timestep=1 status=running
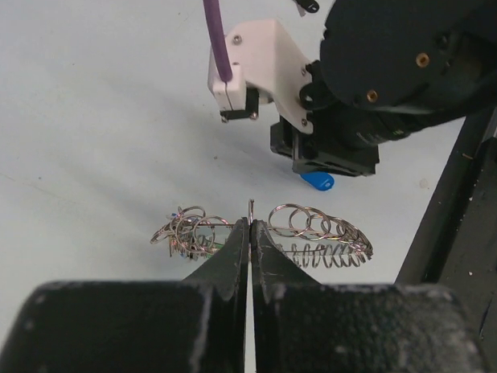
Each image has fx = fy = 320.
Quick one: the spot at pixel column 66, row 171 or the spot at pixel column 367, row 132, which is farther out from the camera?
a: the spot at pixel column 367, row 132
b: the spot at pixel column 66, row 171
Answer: b
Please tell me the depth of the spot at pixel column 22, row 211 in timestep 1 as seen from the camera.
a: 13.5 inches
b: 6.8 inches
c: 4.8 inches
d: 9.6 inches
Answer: a
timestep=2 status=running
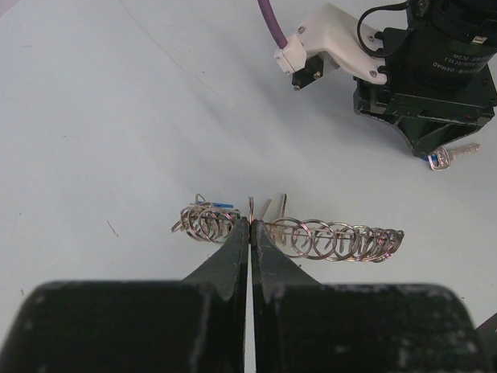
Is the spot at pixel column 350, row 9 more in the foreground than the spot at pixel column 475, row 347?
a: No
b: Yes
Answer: a
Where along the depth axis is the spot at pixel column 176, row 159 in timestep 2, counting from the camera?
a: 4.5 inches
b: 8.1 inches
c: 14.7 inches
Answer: c
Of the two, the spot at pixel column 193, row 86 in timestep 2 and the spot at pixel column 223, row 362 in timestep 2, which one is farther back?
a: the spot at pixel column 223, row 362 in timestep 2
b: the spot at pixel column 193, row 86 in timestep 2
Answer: b
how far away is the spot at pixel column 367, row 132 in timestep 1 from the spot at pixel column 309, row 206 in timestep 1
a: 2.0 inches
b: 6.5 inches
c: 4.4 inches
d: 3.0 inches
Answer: b
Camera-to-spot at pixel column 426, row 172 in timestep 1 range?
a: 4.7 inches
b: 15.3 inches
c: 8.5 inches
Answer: b
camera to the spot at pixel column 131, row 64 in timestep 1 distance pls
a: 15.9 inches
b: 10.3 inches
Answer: a
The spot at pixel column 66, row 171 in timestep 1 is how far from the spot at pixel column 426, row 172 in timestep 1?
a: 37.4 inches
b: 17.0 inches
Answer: b
